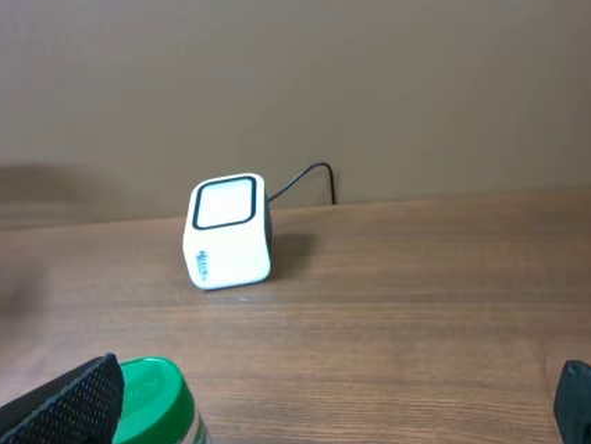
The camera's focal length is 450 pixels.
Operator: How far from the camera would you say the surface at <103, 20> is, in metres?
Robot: ~0.600 metres.
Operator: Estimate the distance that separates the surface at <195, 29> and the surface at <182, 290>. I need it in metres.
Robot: ~0.322 metres.
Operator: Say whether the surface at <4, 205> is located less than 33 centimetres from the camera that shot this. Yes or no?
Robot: No.
